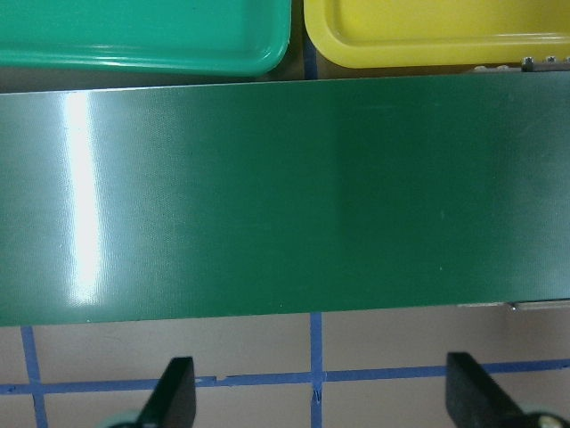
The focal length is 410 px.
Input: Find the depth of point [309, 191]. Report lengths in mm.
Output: Its depth is about 266 mm.
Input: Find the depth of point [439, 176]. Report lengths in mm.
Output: Its depth is about 266 mm.
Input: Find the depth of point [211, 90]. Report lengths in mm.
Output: Its depth is about 253 mm.
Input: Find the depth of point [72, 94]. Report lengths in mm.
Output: Its depth is about 252 mm.
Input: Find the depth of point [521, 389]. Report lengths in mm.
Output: Its depth is about 374 mm.
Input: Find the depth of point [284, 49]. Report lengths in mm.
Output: Its depth is about 289 mm.
